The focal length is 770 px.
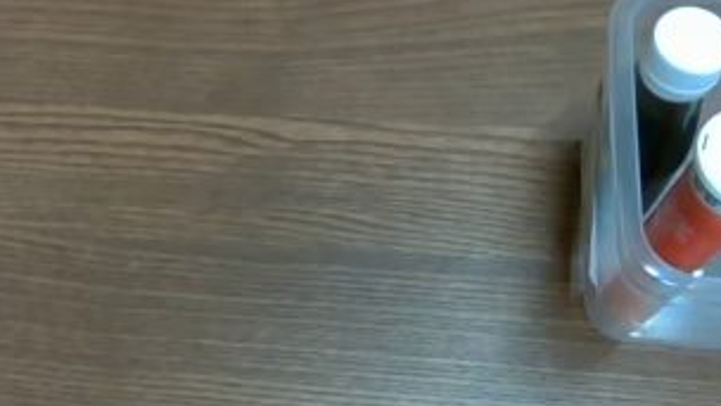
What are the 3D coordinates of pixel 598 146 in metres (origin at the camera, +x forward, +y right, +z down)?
(0.323, 0.101, -0.024)

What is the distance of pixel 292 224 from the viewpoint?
375mm

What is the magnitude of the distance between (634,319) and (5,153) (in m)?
0.309

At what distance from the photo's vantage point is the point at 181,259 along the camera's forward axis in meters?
0.368

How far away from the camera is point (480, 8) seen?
432 millimetres

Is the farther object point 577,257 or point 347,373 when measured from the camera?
point 577,257

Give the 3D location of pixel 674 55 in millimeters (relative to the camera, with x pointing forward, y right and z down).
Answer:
(276, 114, -53)

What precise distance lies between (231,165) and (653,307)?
21.2 centimetres

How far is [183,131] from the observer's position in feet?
1.308

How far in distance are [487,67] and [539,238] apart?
0.331 ft

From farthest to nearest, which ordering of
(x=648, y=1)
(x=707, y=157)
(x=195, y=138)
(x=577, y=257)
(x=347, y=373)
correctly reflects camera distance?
(x=195, y=138) → (x=577, y=257) → (x=347, y=373) → (x=648, y=1) → (x=707, y=157)

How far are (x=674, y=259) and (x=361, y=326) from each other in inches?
5.60

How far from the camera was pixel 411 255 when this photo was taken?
0.368 meters

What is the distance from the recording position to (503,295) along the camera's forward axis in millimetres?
358

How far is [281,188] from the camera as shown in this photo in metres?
0.384

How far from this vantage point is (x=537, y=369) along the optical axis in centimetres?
34.3

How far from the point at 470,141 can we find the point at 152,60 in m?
0.173

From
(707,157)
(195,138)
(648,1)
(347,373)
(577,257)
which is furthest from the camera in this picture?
(195,138)

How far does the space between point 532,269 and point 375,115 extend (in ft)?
0.371

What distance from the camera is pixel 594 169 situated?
0.331 metres

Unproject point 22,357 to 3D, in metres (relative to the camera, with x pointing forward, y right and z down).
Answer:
(0.349, -0.152, 0.070)

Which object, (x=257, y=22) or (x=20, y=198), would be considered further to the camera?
(x=257, y=22)

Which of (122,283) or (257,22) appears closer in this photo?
(122,283)
